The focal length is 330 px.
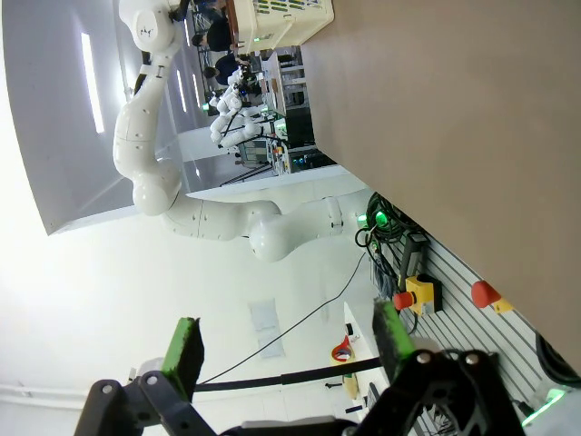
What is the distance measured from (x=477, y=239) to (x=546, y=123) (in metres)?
0.16

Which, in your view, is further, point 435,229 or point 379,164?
point 379,164

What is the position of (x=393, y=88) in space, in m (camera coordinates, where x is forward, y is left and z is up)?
(0.435, -0.151, 0.198)

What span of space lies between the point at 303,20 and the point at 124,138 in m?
0.49

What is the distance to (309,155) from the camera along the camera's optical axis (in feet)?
9.98

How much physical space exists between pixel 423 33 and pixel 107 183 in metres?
2.90

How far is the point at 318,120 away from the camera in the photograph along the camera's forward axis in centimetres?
95.1

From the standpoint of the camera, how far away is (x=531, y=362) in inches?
14.66

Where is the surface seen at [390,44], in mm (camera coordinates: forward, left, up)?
(401, -143, 256)

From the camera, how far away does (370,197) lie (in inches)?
36.06

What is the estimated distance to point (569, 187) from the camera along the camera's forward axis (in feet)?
0.58

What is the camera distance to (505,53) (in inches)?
8.10

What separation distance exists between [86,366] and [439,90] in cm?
256.4

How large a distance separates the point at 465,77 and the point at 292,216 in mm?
658

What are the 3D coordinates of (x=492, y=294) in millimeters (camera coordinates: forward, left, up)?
(362, -263, -93)

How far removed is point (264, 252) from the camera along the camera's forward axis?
2.833 feet

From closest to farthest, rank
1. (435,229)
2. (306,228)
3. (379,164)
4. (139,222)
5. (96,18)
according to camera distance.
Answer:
(435,229)
(379,164)
(306,228)
(139,222)
(96,18)

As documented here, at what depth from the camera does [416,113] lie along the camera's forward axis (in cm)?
39.1

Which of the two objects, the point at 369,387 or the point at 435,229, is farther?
the point at 369,387

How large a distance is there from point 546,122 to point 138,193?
829mm

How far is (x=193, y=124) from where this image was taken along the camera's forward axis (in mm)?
5185

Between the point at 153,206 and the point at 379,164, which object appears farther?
the point at 153,206

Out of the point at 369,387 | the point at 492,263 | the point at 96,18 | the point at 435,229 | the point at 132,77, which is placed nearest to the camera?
the point at 492,263
